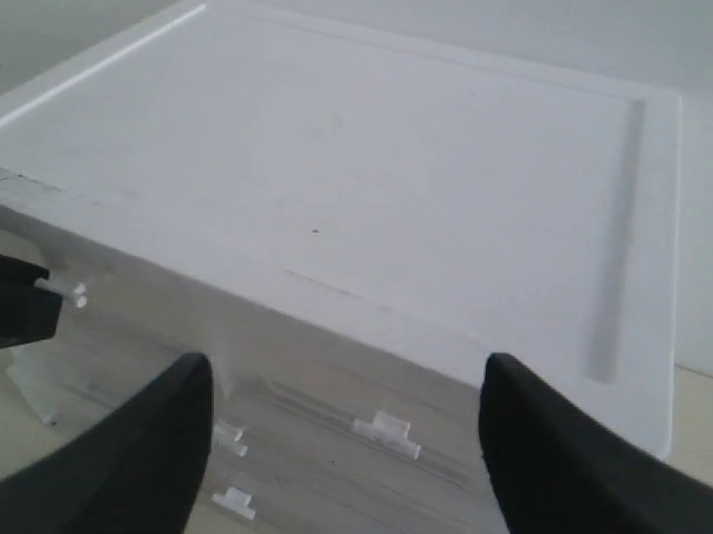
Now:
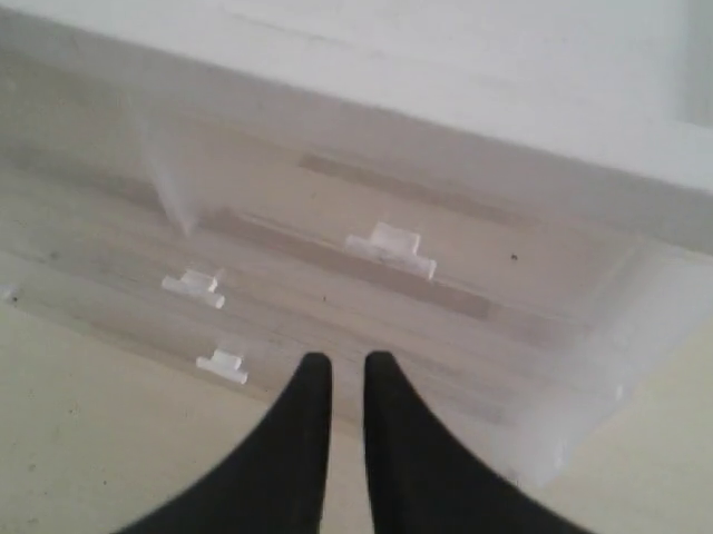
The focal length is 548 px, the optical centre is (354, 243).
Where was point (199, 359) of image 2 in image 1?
[216, 495]
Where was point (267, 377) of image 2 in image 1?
[272, 517]
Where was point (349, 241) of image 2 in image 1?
[355, 424]
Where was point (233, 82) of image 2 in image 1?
[287, 322]
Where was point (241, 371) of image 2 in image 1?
[250, 507]
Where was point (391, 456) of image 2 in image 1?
on the gripper
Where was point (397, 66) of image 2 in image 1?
[398, 320]
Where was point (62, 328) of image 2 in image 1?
hidden
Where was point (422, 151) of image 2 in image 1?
[412, 384]
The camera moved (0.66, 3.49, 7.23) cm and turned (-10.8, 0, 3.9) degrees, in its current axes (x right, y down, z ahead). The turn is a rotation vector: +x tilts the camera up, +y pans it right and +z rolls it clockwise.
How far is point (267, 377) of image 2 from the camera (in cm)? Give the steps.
Same point in image 1: (272, 517)
Lens distortion: small
Corrected for the turn = (272, 517) rotated by (10.8, 0, -3.9) degrees = (292, 402)
Shift in x = 292 − 267 = 25 px
Pixels from centre = 292 − 354 = -62 px
Depth = (focal length × move right − pixels from centre × move ahead) / shift = (548 × 0.66 − (-62) × 7.23) / 25 = (361.68 − (-448.26)) / 25 = 809.94 / 25 = 32.4 cm
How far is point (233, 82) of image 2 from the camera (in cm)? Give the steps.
Same point in image 1: (287, 322)
Lens distortion: small
Corrected for the turn = (287, 322) rotated by (10.8, 0, -3.9) degrees = (290, 223)
Shift in y = 223 − 82 = 141 px
Pixels from centre = 223 − 243 = -20 px
Depth = (focal length × move down − pixels from centre × move ahead) / shift = (548 × 3.49 − (-20) × 7.23) / 141 = (1912.52 − (-144.6)) / 141 = 2057.12 / 141 = 14.6 cm
